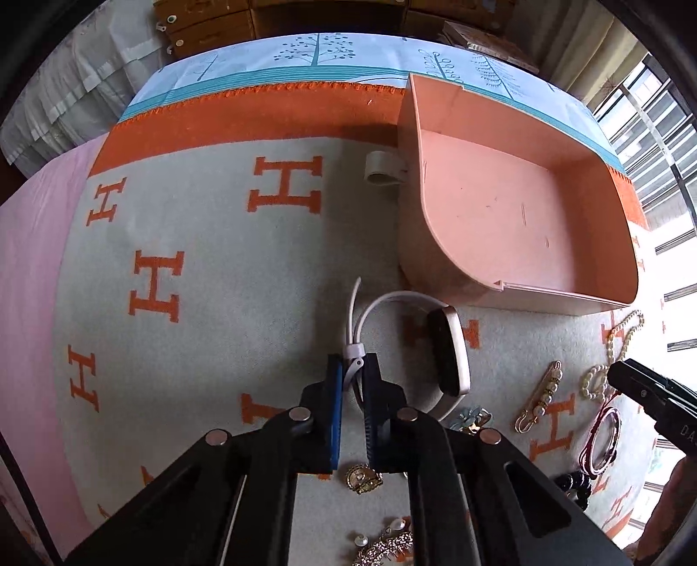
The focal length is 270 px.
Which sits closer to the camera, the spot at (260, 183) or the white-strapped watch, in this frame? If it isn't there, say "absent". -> the white-strapped watch
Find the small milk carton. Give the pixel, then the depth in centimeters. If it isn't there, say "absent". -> absent
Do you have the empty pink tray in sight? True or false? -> true
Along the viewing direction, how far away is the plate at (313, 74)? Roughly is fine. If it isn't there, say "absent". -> absent
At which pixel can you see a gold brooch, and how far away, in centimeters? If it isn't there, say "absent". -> (362, 477), 11 centimeters
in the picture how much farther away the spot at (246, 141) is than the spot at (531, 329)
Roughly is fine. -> ~2 centimeters
